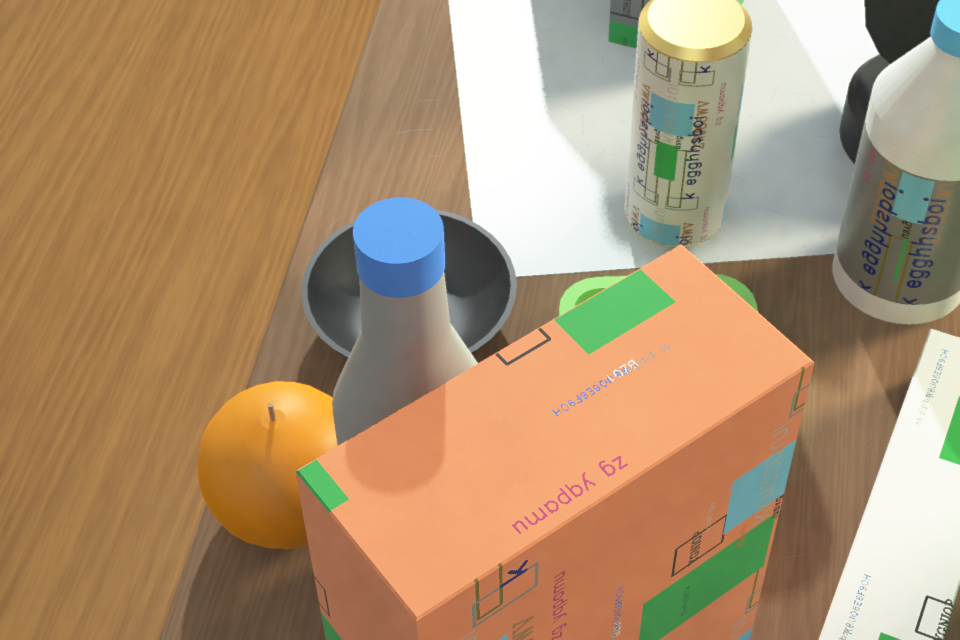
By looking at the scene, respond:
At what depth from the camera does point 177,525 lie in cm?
167.4

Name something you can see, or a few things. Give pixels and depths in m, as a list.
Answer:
- can (685, 117): 0.757 m

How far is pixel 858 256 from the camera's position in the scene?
781mm

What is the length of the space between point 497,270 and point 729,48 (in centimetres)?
15.9

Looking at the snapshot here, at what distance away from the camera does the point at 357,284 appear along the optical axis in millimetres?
809

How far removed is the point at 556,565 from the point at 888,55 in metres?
0.412

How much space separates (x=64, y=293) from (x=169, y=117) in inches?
12.42

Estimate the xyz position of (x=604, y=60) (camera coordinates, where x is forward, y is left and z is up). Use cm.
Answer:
(92.7, -7.3, 15.1)

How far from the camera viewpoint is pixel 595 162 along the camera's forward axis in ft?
2.864

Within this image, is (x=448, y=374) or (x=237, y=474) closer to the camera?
(x=448, y=374)

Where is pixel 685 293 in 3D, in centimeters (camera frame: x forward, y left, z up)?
(54.7, -7.1, 0.9)

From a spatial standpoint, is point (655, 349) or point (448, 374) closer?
point (655, 349)

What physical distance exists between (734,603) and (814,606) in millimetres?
79

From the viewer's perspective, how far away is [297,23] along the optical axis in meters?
2.198

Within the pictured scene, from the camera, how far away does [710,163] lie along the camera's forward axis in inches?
30.83

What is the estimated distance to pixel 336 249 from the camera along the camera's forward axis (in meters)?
0.803

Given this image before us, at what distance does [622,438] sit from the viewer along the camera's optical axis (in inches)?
19.99

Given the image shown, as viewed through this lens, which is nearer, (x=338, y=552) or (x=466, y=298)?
(x=338, y=552)
